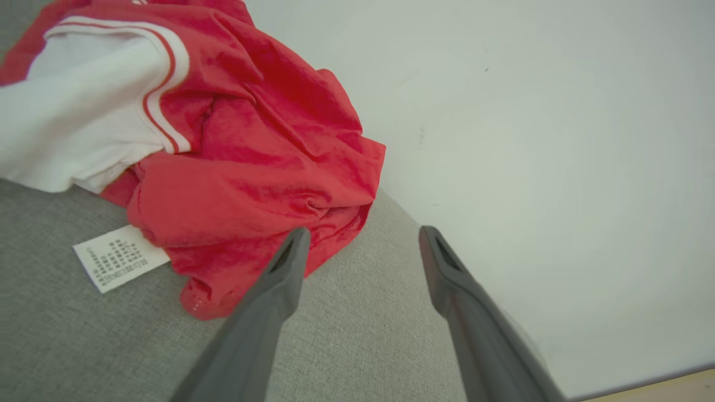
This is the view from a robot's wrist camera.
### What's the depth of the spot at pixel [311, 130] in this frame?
Estimated at 261 millimetres.

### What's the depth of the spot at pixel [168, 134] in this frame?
Estimated at 162 millimetres.

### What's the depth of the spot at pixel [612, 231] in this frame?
Estimated at 654 millimetres.

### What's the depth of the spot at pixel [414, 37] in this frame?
Estimated at 465 millimetres.

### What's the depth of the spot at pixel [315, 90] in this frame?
Estimated at 245 millimetres.

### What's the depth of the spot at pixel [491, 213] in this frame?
Estimated at 652 millimetres.

